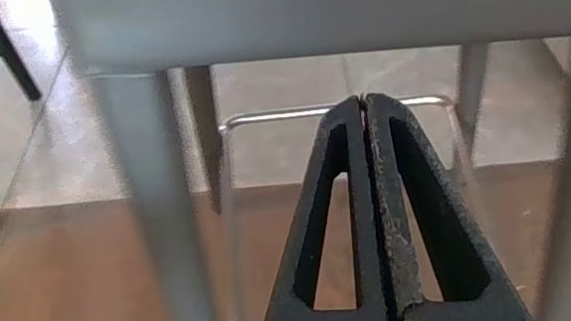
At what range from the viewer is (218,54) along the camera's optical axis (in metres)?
0.383

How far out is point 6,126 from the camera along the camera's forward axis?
4.117 feet

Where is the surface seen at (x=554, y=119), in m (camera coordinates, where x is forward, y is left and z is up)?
(1.122, -0.483, 0.073)

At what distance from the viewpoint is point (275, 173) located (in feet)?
3.573

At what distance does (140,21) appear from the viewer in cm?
36.7

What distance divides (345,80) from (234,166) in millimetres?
310

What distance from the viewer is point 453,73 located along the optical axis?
49.56 inches

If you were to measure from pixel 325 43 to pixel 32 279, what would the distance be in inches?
29.59

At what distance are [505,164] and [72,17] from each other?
2.775 feet

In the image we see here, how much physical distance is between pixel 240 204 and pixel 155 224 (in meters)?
0.573

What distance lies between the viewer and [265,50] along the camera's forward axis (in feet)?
1.256

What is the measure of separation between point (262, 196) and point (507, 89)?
1.706 feet

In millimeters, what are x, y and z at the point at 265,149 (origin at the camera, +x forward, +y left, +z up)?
(1139, 34, 20)

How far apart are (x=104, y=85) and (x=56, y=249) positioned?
2.227 ft

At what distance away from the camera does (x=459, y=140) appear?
35.38 inches

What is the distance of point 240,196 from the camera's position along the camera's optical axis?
3.484 feet

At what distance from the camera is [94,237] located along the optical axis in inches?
40.27

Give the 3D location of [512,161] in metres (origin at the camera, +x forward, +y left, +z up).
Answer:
(1.057, -0.382, -0.002)
